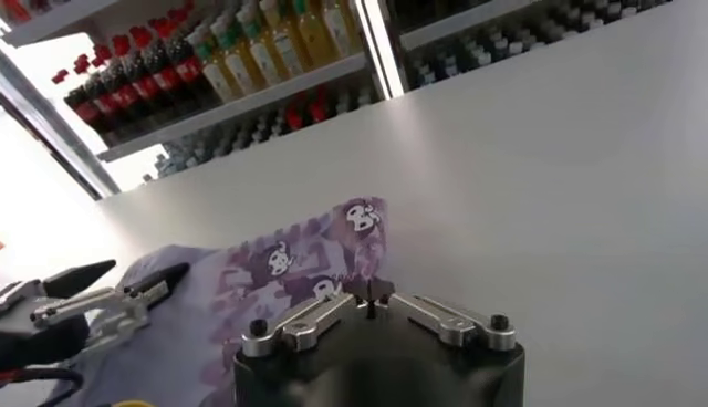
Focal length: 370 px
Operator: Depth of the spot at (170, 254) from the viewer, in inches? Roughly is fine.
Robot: approx. 14 in
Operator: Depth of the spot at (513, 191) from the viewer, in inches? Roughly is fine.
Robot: approx. 11 in
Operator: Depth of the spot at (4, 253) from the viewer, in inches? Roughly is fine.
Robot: approx. 23 in
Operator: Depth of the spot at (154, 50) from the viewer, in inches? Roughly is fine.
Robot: approx. 39 in
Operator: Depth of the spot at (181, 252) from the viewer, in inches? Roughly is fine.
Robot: approx. 14 in
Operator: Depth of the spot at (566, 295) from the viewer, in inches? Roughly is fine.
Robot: approx. 8 in
